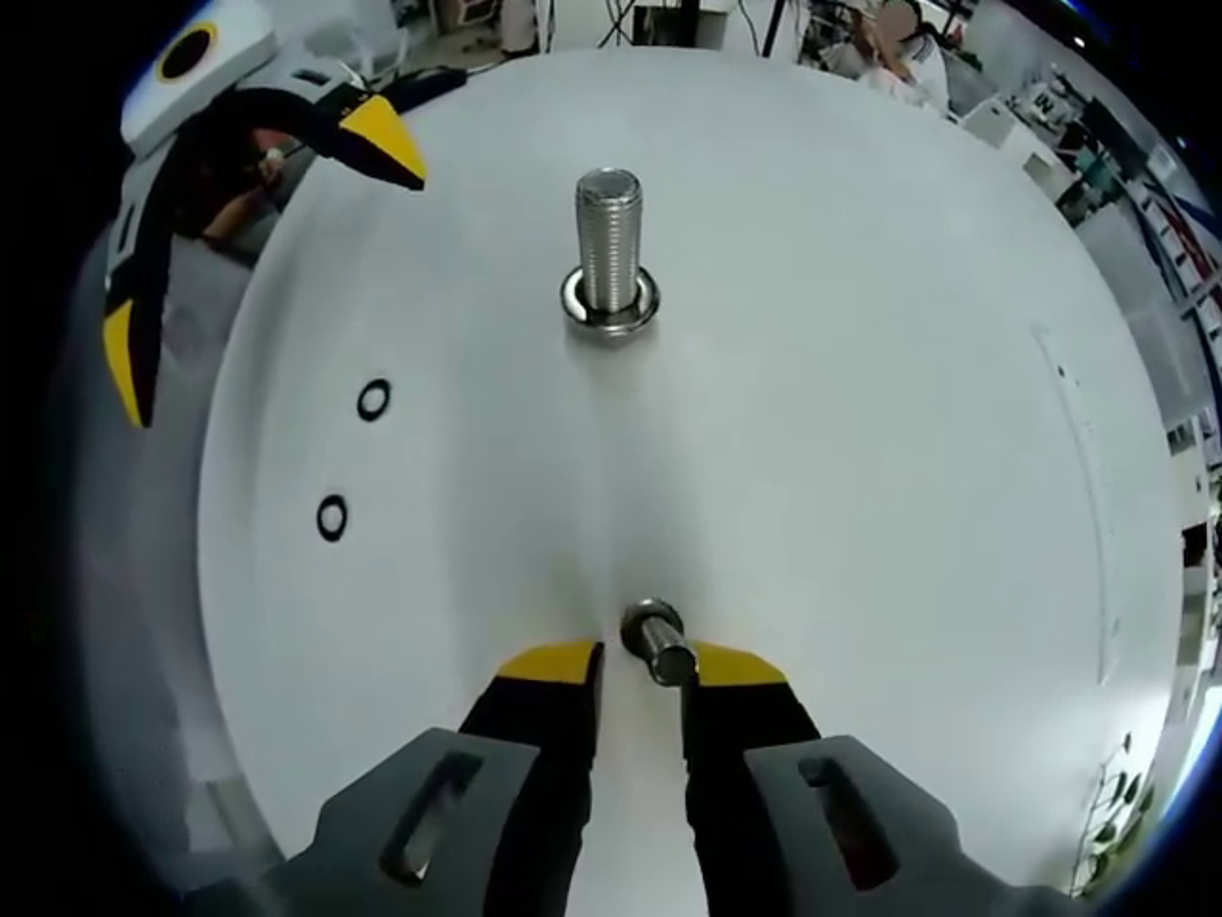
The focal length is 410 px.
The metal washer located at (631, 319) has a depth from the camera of 137 mm.
